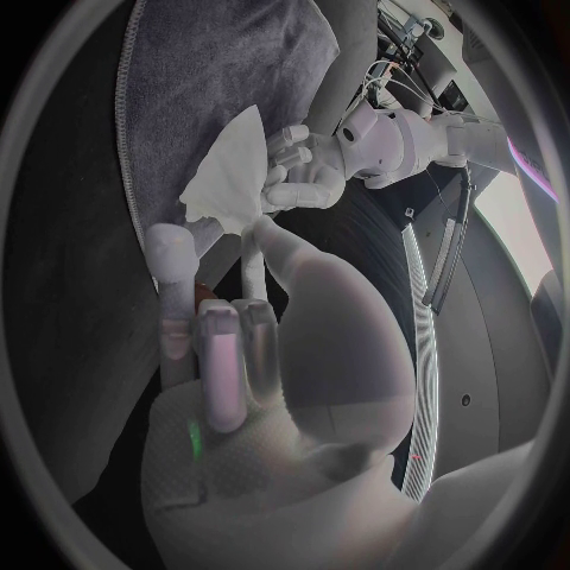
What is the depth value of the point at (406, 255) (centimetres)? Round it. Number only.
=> 191
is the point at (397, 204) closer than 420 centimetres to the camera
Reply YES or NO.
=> YES.
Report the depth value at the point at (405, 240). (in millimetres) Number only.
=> 2046
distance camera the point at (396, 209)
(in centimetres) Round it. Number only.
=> 207
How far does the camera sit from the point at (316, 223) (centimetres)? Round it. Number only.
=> 135
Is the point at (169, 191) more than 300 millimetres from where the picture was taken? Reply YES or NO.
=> NO.
